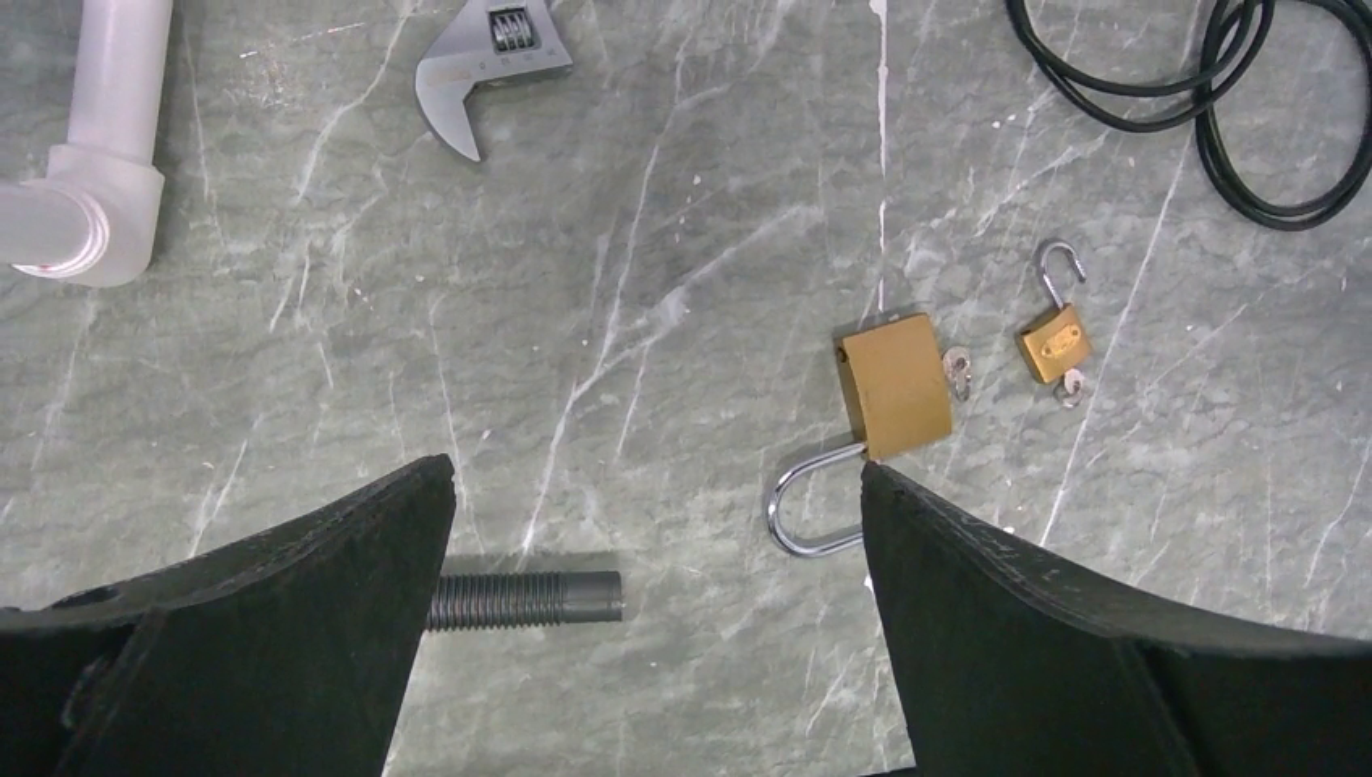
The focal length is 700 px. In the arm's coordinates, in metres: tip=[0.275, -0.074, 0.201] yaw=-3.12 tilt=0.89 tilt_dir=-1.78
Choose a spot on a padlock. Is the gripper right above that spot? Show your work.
Padlock: at (1055, 347)
Where the gripper would land: (564, 418)
Gap right in the image ≈ 0.267 m
Gap up in the image ≈ 0.038 m
Image right, in the arm's axes = (cos(yaw), sin(yaw)) = (cos(-3.12), sin(-3.12)) = (-1.000, -0.022)
Image up, in the arm's axes = (-sin(yaw), cos(yaw)) = (0.022, -1.000)
Move = gap right * image right + gap up * image up = 0.267 * (-1.000, -0.022) + 0.038 * (0.022, -1.000) = (-0.266, -0.044) m
Goal = tip + move = (0.275, -0.074) + (-0.266, -0.044) = (0.009, -0.118) m
Distance to move = sqrt((-0.266)^2 + (-0.044)^2) = 0.270 m
Lined up (within 0.02 m)? 0.270 >= 0.02, so no
